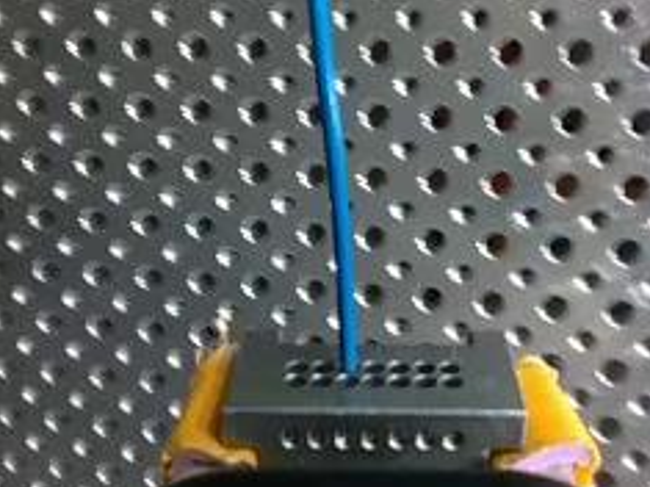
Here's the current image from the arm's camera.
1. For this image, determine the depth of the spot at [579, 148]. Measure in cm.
25.0 cm.
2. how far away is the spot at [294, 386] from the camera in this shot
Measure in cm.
11.3 cm.
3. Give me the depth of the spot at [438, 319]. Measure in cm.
27.5 cm.
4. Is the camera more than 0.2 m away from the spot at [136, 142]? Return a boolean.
True
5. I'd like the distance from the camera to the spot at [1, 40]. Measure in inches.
11.5 in.
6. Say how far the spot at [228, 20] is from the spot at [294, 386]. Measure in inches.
7.3 in.
